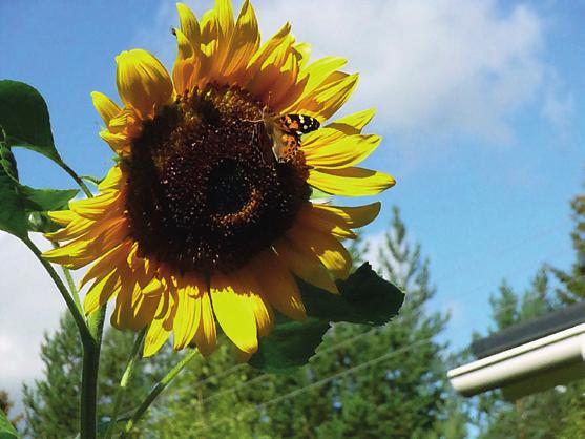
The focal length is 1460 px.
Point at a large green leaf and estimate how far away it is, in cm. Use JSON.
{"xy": [325, 311], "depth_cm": 80.6}
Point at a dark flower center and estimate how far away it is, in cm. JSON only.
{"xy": [210, 183], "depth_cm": 81.6}
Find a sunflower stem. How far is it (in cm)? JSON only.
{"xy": [158, 391], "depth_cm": 82.1}
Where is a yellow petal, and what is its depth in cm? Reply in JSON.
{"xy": [350, 181], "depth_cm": 80.0}
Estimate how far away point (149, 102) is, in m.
0.761
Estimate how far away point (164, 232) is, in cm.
80.1
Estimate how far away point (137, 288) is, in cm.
78.1
